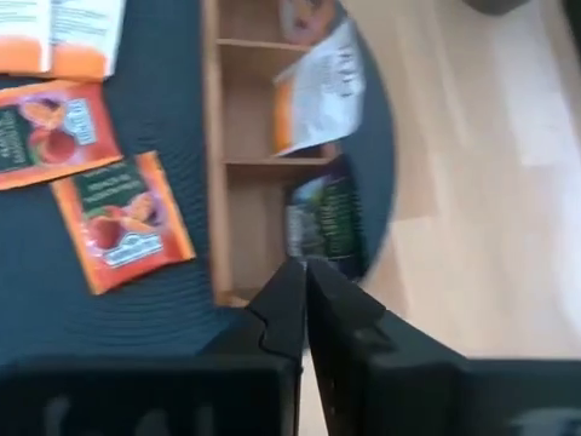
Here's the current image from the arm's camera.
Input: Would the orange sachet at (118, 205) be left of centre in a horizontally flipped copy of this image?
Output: no
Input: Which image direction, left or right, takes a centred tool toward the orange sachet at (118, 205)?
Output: left
